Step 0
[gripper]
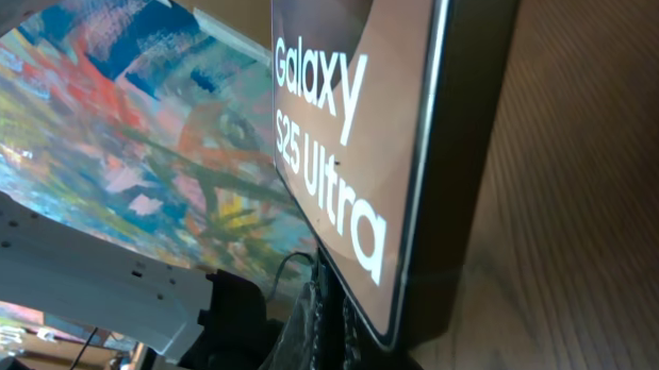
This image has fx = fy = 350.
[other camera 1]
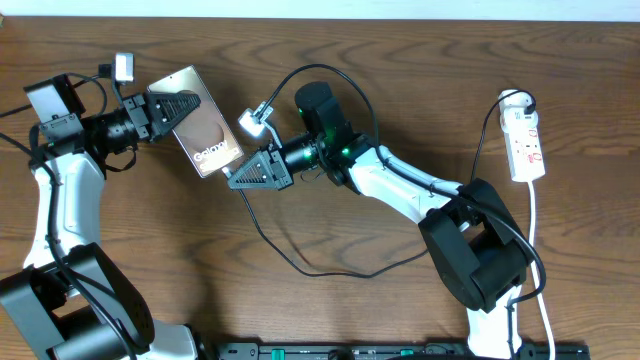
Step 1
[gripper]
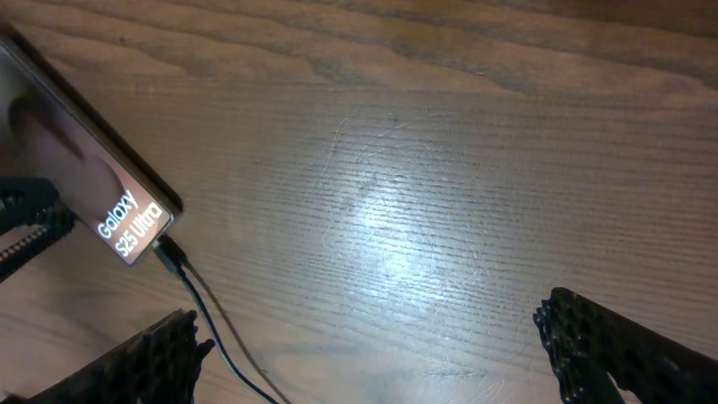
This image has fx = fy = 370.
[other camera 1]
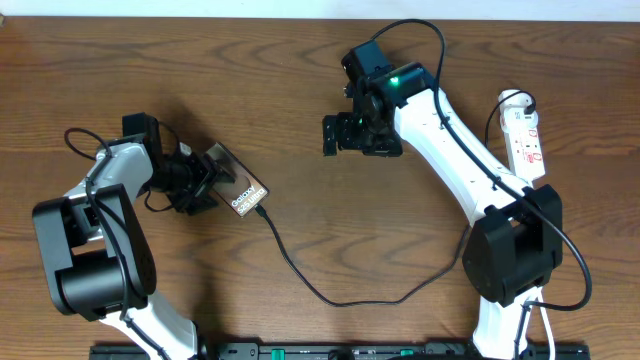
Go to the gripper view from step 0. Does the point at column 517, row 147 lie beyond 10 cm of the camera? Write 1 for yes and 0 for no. 1
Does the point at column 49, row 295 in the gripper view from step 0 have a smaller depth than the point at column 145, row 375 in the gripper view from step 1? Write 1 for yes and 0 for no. 0
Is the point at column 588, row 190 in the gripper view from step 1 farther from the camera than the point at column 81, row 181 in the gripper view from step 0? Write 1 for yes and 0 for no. 0
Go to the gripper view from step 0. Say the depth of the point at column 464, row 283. 28.7 cm.
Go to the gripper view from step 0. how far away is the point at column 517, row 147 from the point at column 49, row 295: 39.3 cm.
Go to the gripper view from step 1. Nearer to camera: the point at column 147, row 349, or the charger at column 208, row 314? The point at column 147, row 349.
